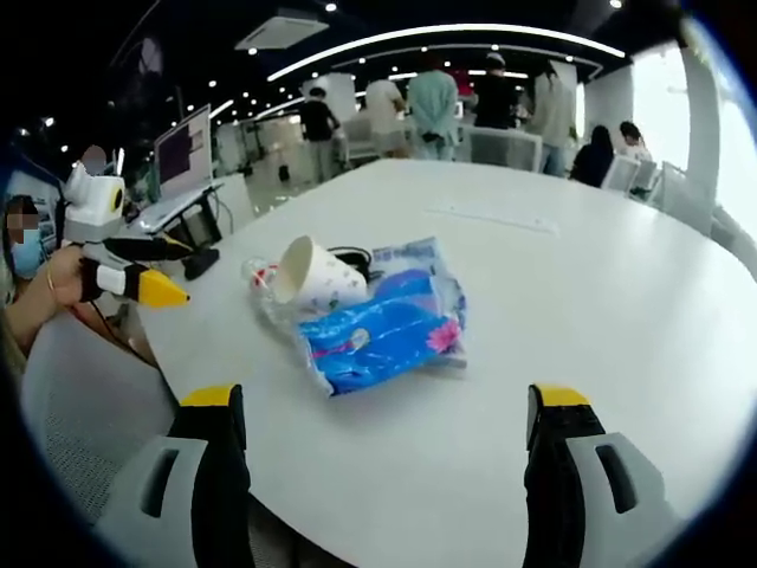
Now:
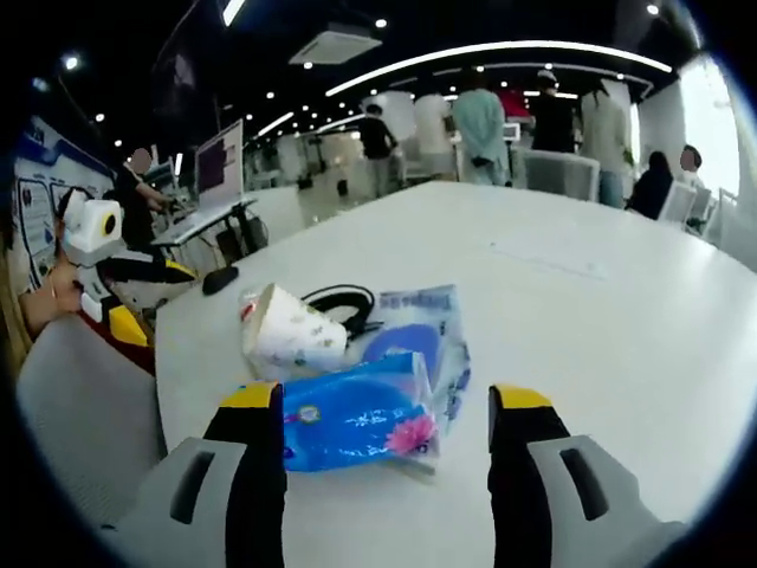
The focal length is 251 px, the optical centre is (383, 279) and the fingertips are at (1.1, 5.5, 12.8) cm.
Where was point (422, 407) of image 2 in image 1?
[445, 316]
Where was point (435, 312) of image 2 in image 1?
[423, 259]
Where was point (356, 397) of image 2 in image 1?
[395, 316]
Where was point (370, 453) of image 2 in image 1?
[419, 356]
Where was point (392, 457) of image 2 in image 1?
[431, 358]
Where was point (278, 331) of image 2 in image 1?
[318, 276]
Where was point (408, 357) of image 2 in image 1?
[426, 282]
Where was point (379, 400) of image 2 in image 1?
[413, 316]
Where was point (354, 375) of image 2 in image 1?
[388, 300]
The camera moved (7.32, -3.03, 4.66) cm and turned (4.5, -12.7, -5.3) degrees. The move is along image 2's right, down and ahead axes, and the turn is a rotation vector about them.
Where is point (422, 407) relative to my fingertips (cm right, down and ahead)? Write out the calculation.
In image 1: (445, 316)
Lens distortion: small
Without the rotation = (445, 316) rotated by (-4.5, 12.7, 5.3) degrees = (505, 349)
Shift in x = 505 - 422 = 83 px
Pixels from centre = 505 - 383 = 122 px
Depth = (focal length * move right - pixels from centre * move ahead) / shift = (251 * 7.32 - 122 * 4.66) / 83 = (1837.32 - 568.52) / 83 = 1268.8 / 83 = 15.3 cm
Right of the camera ≈ 2.6 cm
Down from the camera ≈ 8.6 cm
From the fingertips = (right, down, depth) - fingertips = (2.6, 8.6, 15.3) - (1.1, 5.5, 12.8) = (1.5, 3.1, 2.5) cm
Is that point where the fingertips would close? no
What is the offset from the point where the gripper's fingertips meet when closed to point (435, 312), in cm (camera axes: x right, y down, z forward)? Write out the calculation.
In image 1: (423, 259)
Lens distortion: small
Without the rotation = (423, 259) rotated by (-4.5, 12.7, 5.3) degrees = (484, 285)
Shift in x = 484 - 435 = 49 px
Pixels from centre = 484 - 383 = 101 px
Depth = (focal length * move right - pixels from centre * move ahead) / shift = (251 * 7.32 - 101 * 4.66) / 49 = (1837.32 - 470.66) / 49 = 1366.66 / 49 = 27.9 cm
Right of the camera ≈ 5.9 cm
Down from the camera ≈ 3.8 cm
From the fingertips = (right, down, depth) - fingertips = (5.9, 3.8, 27.9) - (1.1, 5.5, 12.8) = (4.8, -1.7, 15.1) cm
Is that point where the fingertips would close? no
